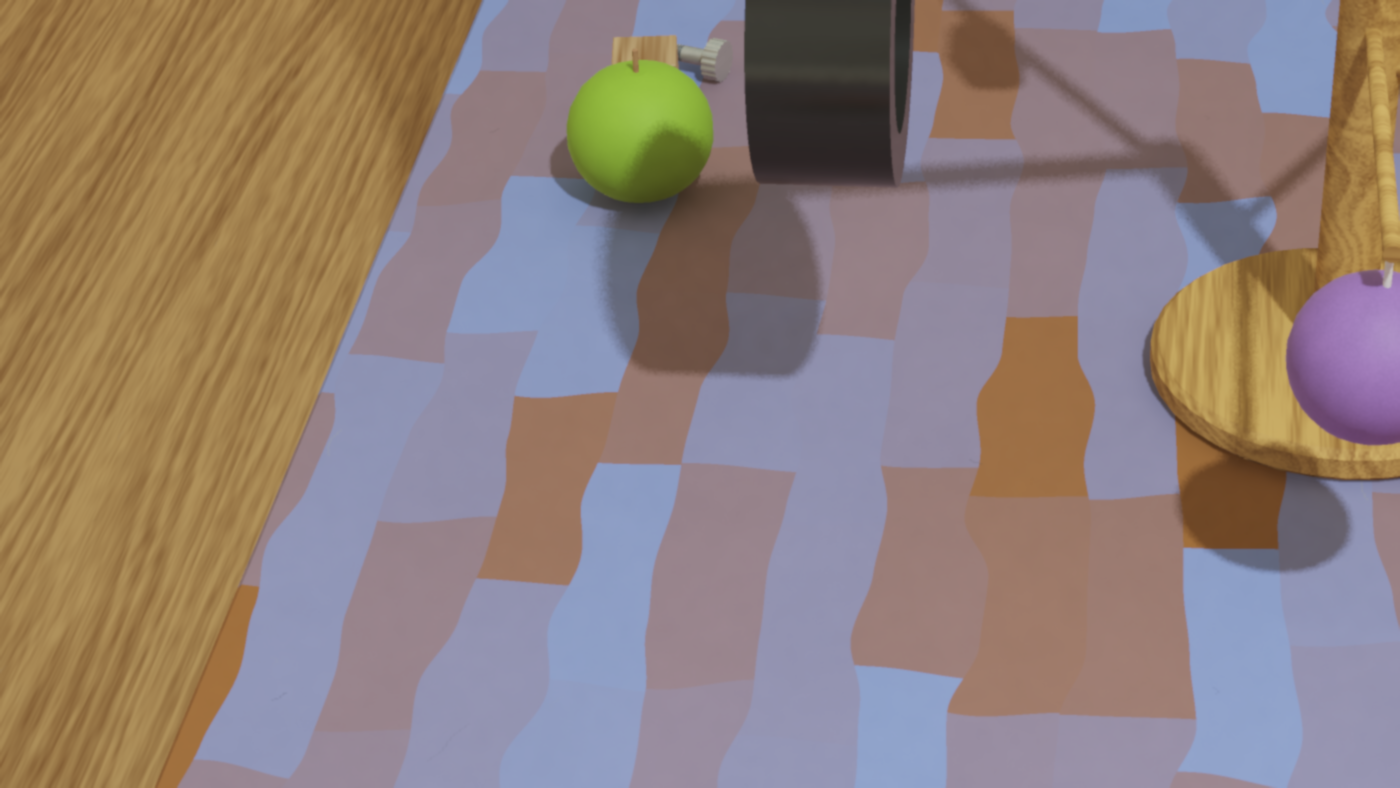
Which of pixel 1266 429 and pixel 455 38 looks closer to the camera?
pixel 1266 429

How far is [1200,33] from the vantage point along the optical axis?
4.452 feet

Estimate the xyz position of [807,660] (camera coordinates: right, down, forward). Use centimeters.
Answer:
(3.7, 9.1, 100.2)

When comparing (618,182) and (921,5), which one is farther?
(921,5)

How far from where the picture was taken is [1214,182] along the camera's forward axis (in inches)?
49.12

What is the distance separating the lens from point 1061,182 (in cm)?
125.3

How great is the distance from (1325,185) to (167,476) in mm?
1368

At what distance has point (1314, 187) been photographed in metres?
1.240

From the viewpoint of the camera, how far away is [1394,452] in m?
1.063

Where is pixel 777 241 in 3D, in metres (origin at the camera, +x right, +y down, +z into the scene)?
(0.032, -0.064, 1.225)

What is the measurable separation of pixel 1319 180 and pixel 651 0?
34.5 centimetres

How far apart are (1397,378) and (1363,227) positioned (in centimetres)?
17.1

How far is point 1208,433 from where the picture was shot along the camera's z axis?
3.573 feet

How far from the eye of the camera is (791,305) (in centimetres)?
118.4

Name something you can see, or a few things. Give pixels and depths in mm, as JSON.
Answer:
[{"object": "ball", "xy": [1349, 358], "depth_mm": 919}]

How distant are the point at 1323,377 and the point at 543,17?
0.575 metres

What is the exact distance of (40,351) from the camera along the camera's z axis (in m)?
2.429

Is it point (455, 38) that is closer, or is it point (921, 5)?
point (921, 5)
